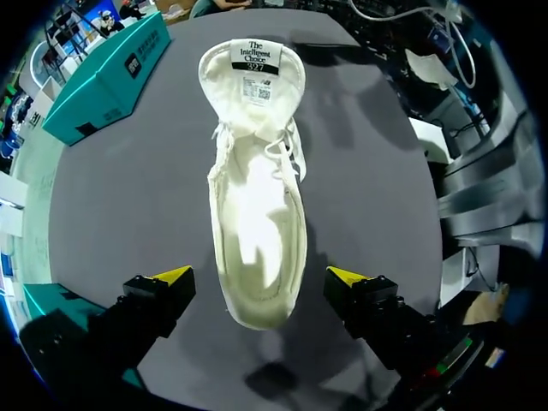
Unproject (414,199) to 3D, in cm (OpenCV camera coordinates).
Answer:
(25.6, -1.0, 24.0)

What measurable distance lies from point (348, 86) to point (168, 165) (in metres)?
0.374

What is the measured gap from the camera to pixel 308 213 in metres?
0.234

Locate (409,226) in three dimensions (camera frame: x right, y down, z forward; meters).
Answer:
(0.233, 0.035, 0.230)

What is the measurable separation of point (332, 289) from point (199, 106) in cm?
32.7

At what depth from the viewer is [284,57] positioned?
8.9cm

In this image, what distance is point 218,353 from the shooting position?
18.9 centimetres

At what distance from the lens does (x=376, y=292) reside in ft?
0.207

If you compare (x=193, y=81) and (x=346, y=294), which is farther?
(x=193, y=81)

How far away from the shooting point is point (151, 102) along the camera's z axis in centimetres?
27.7

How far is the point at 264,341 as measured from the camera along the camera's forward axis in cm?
19.6

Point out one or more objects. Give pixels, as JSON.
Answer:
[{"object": "shoe", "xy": [258, 197]}]

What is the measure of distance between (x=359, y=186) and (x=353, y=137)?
0.282ft

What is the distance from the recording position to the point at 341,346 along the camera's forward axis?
0.631ft

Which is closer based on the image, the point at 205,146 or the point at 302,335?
the point at 302,335

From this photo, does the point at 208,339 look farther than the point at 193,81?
No

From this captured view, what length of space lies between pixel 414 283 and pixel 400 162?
21.5cm

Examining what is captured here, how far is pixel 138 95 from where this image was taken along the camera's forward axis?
27.7cm
